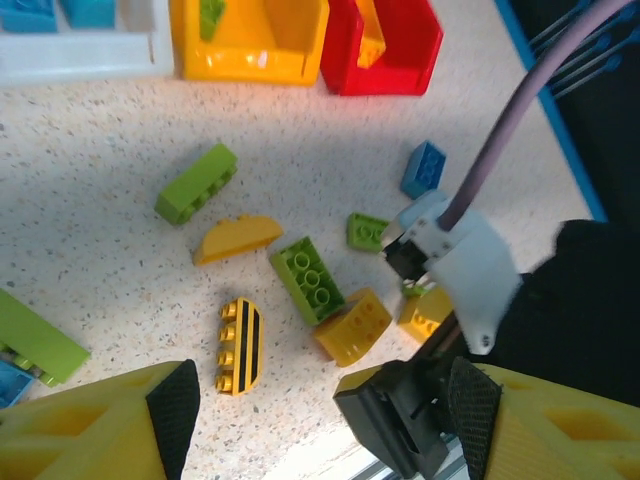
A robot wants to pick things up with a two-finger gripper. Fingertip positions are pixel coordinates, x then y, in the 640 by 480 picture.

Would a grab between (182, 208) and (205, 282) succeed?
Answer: No

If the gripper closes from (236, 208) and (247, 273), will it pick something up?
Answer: Yes

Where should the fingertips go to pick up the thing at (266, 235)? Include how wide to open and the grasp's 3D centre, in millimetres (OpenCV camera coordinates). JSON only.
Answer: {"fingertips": [[222, 212], [241, 267]], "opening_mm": 45, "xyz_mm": [-68, 0, 299]}

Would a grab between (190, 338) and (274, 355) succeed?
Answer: Yes

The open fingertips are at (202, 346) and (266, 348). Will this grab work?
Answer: Yes

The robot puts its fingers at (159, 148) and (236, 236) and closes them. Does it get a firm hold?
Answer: No

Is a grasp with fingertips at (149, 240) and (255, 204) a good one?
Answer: No

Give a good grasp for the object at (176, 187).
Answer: [[173, 169], [219, 211]]

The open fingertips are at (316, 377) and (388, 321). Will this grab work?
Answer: Yes

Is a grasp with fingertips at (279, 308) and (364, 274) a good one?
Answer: Yes

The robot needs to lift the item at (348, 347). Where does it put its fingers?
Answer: [[290, 319], [361, 275]]

